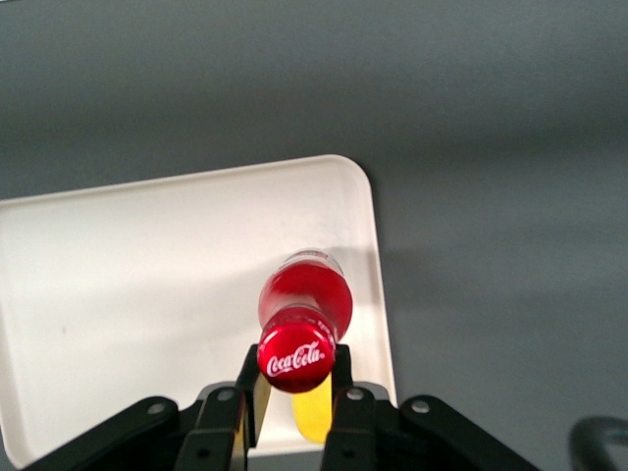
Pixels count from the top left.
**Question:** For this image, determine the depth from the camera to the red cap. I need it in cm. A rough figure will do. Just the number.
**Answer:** 13

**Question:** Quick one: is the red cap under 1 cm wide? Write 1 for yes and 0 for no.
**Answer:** 0

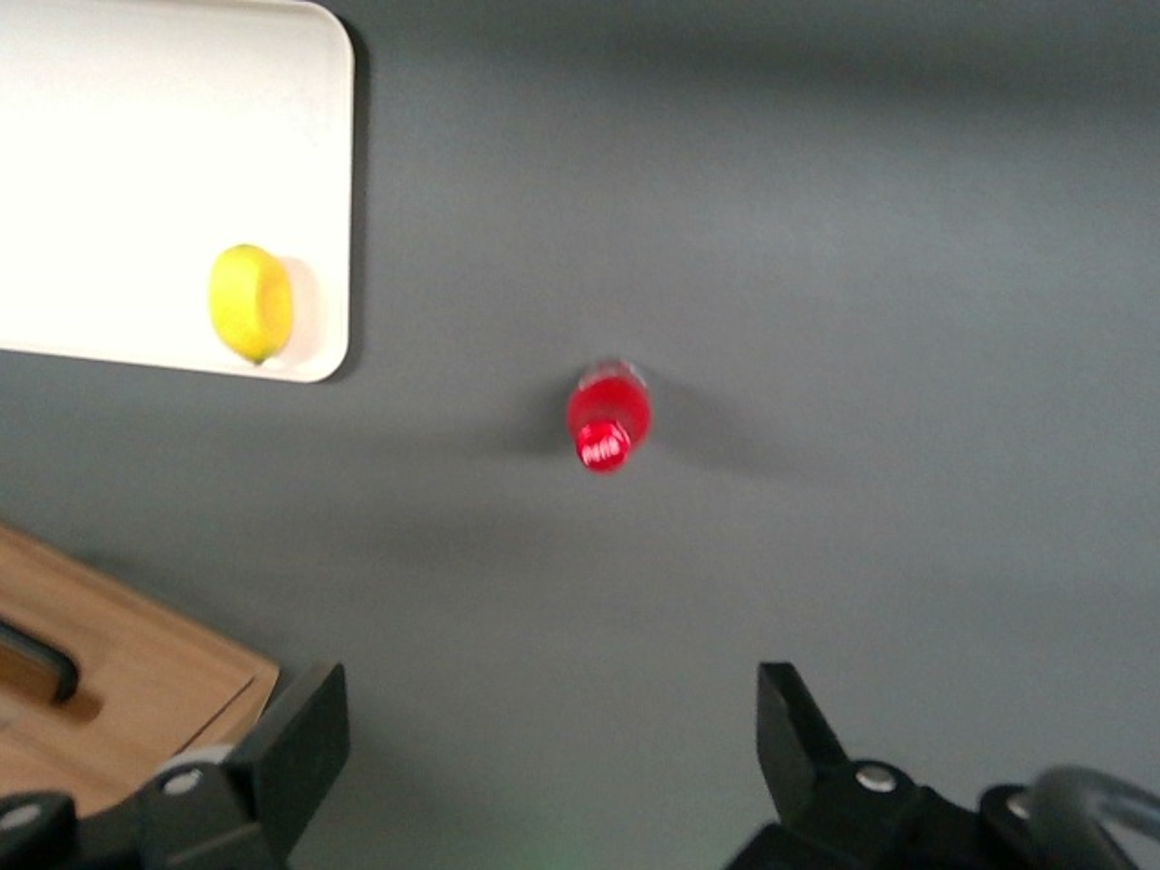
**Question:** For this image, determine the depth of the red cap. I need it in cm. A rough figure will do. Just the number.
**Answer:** 35

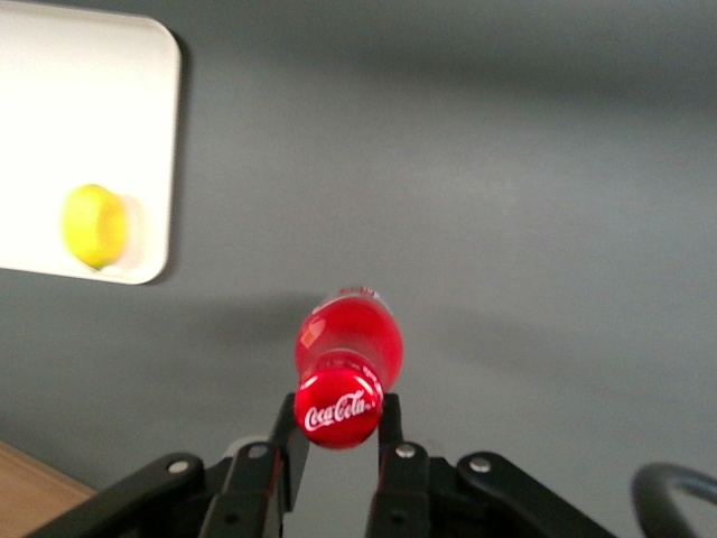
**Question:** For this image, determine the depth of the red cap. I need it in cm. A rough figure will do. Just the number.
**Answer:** 13

